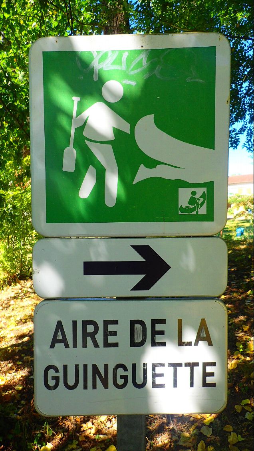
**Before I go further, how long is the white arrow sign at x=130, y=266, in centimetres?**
~49.1 centimetres

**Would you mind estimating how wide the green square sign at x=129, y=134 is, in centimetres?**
~53.5 centimetres

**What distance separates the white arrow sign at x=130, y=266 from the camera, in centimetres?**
~107.9 centimetres

